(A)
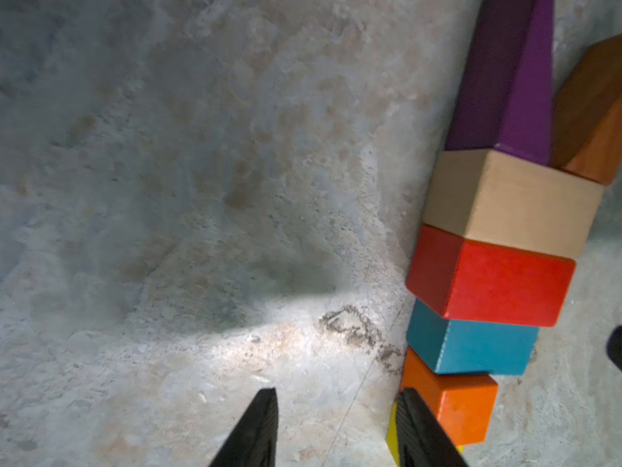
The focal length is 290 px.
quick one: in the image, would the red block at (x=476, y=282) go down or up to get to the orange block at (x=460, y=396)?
down
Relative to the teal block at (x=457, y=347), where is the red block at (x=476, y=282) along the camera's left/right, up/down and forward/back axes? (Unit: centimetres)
0.3 cm right, then 2.7 cm up, then 1.1 cm back
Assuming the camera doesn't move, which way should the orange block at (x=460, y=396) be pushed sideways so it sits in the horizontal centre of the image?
left
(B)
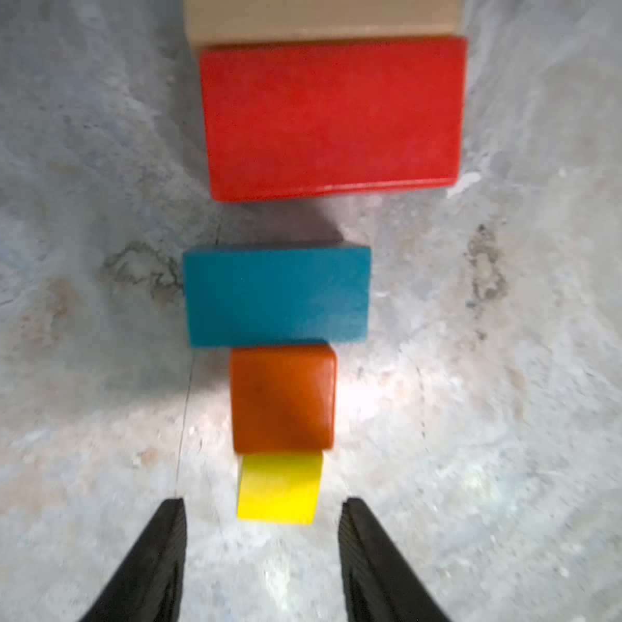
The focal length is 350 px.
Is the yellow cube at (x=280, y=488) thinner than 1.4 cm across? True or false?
false
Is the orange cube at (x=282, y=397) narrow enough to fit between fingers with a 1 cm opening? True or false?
false
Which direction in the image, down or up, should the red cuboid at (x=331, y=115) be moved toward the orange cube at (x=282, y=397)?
down
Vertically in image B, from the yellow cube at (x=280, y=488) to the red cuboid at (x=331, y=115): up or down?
up
